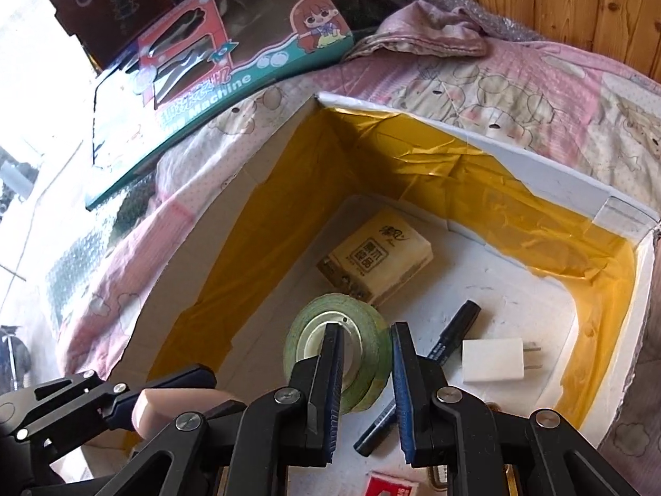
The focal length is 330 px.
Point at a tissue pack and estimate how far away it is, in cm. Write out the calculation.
Location: (374, 259)
Endpoints: (354, 231), (400, 287)
Span in the image = sqrt((400 - 354)^2 + (287 - 231)^2) = 72 px
Actual span ≈ 5.7 cm
Depth = focal length * actual span / span in the image = 330 * 5.7 / 72 = 26.1 cm
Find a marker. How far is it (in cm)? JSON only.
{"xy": [446, 332], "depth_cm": 22.0}
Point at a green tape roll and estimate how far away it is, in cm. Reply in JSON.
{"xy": [314, 327], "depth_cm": 12.6}
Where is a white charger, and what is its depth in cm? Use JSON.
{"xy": [493, 361], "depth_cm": 19.4}
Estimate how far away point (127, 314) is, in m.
0.32
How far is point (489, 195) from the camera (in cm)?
19.2
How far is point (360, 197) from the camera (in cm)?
28.7
